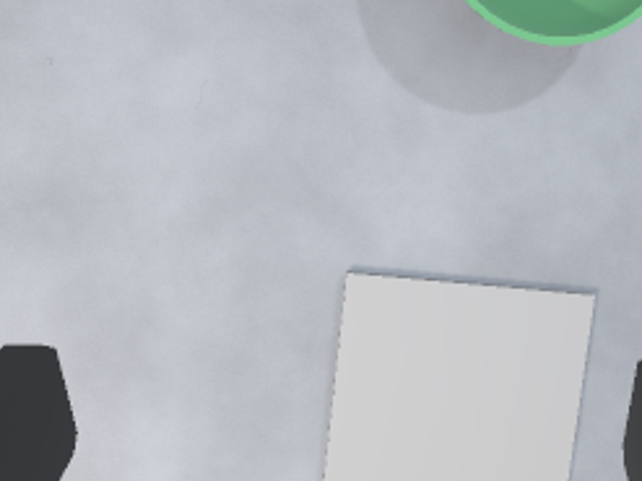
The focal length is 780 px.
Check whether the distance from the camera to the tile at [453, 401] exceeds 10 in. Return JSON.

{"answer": true}

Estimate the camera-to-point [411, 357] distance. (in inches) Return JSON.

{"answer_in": 12.9}

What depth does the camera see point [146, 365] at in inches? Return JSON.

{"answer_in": 13.2}

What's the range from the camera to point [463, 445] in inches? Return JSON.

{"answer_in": 13.2}

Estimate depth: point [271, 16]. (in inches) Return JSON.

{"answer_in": 12.2}

